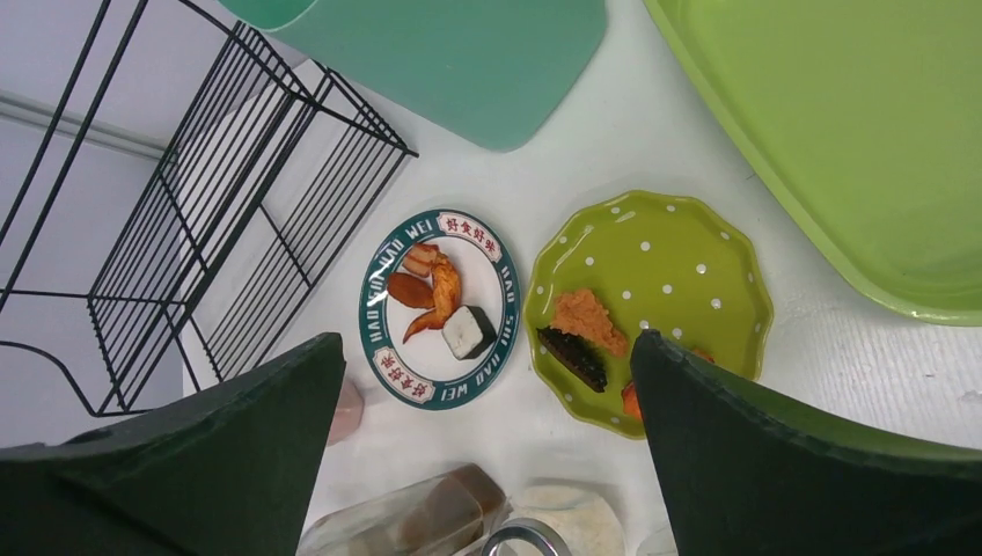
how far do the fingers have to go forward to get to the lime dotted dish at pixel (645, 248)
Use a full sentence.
Along the tool axis, the lime dotted dish at pixel (645, 248) sits beyond the tool tip by 0.202 m.
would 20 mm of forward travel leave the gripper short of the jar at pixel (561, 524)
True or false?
false
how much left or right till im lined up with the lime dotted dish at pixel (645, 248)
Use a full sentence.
The side-to-side move that centers the gripper on the lime dotted dish at pixel (645, 248) is 0.128 m to the right.
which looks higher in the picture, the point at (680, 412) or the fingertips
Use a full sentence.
The fingertips are higher in the picture.
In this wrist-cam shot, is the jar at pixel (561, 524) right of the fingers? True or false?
true
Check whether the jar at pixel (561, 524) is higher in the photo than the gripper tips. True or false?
False.
